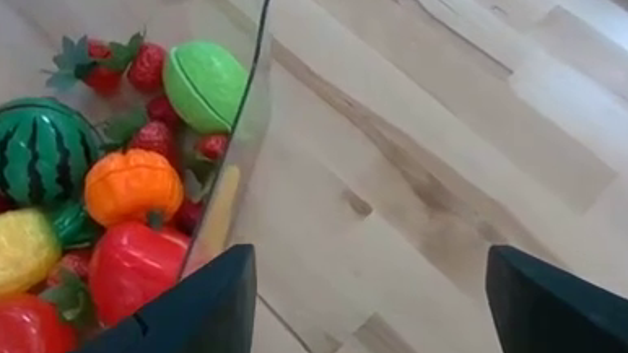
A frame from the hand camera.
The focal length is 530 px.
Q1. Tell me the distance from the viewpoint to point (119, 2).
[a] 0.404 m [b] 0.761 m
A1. [a] 0.404 m

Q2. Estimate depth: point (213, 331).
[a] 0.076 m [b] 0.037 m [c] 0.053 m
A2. [a] 0.076 m

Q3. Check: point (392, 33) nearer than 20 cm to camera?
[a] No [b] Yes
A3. [a] No

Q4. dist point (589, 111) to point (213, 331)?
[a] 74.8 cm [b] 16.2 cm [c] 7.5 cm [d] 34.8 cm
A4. [d] 34.8 cm

